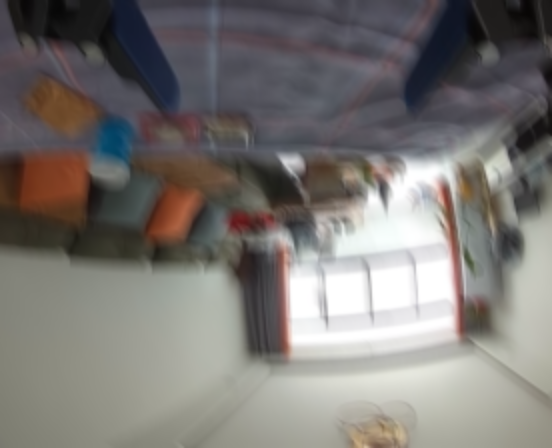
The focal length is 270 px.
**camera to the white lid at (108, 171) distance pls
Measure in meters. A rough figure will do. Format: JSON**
{"answer_m": 0.3}

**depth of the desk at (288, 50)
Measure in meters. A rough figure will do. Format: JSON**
{"answer_m": 0.2}

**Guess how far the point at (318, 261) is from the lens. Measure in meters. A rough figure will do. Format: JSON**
{"answer_m": 4.9}

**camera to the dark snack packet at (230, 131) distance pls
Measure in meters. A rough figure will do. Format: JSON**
{"answer_m": 0.3}

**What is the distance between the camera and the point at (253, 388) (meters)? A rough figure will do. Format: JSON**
{"answer_m": 2.8}

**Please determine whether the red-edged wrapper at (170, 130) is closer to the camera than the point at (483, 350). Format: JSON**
{"answer": true}

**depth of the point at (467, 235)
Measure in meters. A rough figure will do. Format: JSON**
{"answer_m": 2.7}

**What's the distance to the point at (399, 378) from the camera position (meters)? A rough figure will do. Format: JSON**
{"answer_m": 2.5}

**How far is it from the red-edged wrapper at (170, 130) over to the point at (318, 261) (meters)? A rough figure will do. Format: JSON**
{"answer_m": 4.8}

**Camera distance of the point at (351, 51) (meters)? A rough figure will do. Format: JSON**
{"answer_m": 0.2}

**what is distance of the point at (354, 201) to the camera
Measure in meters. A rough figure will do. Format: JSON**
{"answer_m": 2.0}

